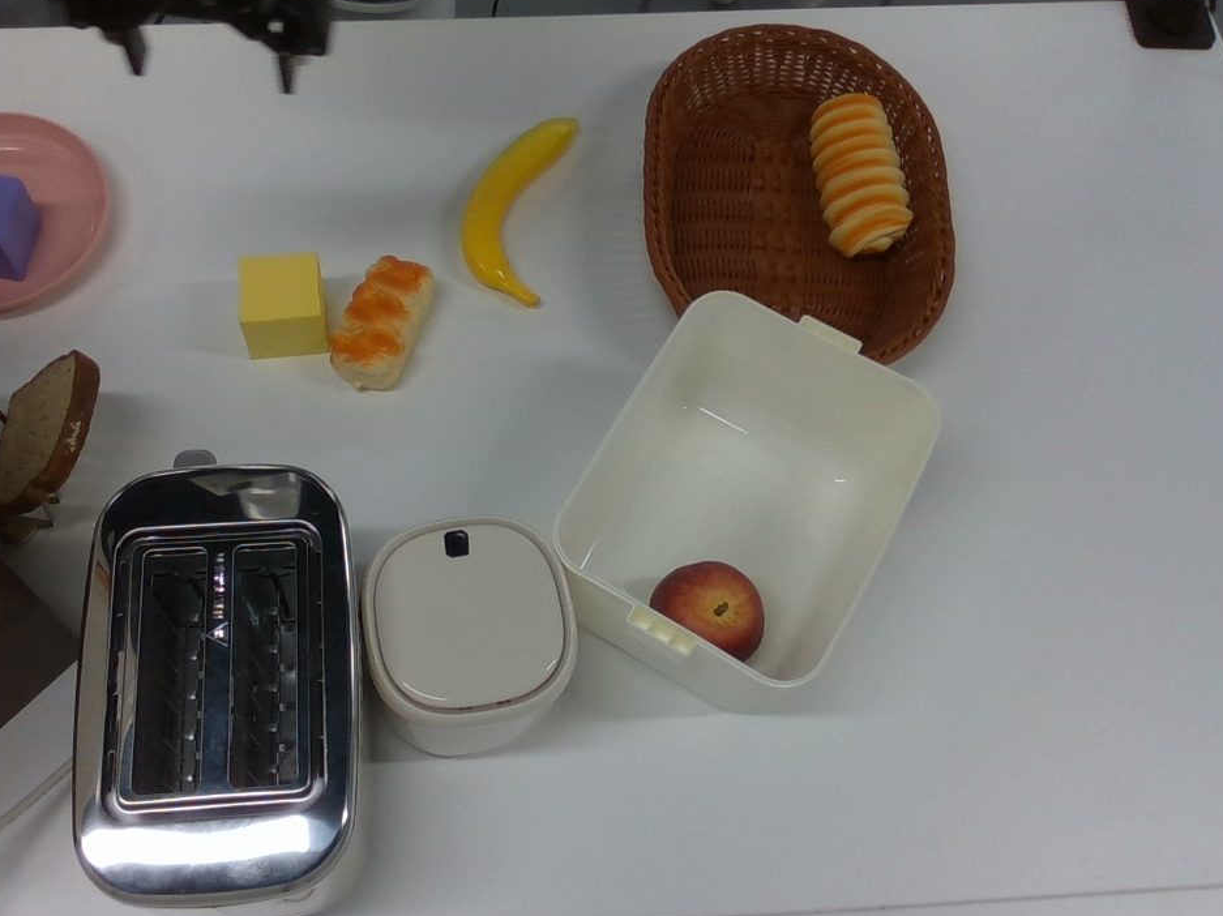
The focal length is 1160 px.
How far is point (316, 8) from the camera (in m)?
0.64
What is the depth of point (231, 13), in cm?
63.7
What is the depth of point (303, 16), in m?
0.64
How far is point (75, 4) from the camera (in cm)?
65.1
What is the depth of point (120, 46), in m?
0.69
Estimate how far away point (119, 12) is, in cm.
65.3
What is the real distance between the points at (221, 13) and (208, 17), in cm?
2.0
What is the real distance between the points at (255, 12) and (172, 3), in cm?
4.6
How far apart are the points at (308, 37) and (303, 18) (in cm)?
1.6
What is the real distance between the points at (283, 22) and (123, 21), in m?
0.09
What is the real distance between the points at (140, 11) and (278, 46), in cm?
7.7
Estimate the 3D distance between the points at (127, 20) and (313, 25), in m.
0.10
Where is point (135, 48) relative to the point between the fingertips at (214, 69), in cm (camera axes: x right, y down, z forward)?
-4.3, -0.5, -2.2
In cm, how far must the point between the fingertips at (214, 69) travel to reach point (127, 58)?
5.2
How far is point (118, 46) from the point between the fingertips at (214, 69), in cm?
5.8
